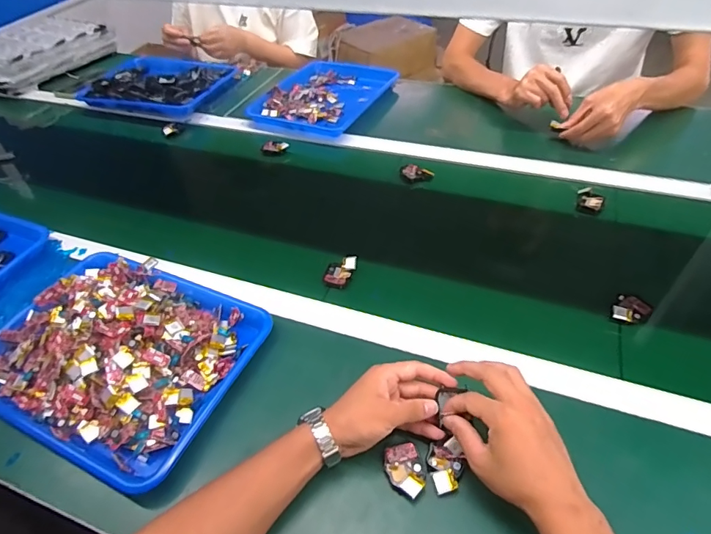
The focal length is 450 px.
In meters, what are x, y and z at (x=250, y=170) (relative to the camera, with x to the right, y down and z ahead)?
(-0.350, -0.319, 1.487)

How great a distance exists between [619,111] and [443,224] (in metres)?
0.560

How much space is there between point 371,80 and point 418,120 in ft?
0.610

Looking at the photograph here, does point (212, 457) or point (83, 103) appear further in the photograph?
point (83, 103)

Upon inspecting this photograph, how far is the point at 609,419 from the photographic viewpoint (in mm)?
480

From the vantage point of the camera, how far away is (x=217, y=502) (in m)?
0.384

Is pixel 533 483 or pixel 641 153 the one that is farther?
pixel 641 153

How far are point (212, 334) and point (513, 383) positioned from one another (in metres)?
0.350

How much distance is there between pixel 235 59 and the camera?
3.814 feet

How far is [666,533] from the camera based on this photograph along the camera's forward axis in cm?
40.9

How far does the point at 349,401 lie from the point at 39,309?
17.56 inches

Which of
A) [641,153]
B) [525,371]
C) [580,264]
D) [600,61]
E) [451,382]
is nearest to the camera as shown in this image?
[451,382]

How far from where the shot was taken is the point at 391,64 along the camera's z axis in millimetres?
2488

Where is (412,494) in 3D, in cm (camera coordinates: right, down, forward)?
(5.4, 21.7, 42.1)

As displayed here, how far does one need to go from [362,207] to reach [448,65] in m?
0.511

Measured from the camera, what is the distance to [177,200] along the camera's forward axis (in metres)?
2.049

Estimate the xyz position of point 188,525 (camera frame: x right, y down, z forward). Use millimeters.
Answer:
(-141, 218, 368)

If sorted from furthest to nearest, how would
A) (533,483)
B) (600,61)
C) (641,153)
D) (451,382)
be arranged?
1. (600,61)
2. (641,153)
3. (451,382)
4. (533,483)

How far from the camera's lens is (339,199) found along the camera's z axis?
4.727 feet

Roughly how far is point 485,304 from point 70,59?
1.241m

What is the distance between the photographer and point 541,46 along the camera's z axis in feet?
3.354

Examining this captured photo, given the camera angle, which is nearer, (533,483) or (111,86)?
(533,483)

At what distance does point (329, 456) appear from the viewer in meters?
0.419
